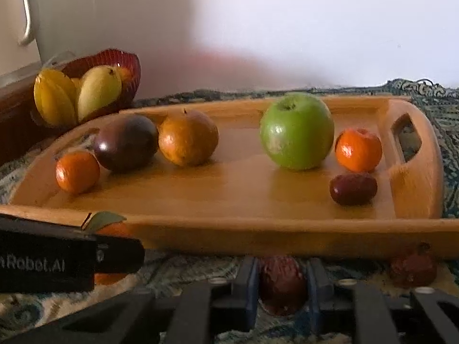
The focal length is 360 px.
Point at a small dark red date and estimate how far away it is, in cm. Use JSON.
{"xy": [349, 190], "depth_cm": 22.8}
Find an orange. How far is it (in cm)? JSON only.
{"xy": [357, 147], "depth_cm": 26.0}
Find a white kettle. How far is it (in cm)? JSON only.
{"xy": [2, 26], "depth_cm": 47.8}
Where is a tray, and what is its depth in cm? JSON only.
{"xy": [238, 204], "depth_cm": 25.2}
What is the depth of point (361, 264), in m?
0.19
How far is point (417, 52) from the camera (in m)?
0.62
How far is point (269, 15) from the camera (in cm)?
64.4
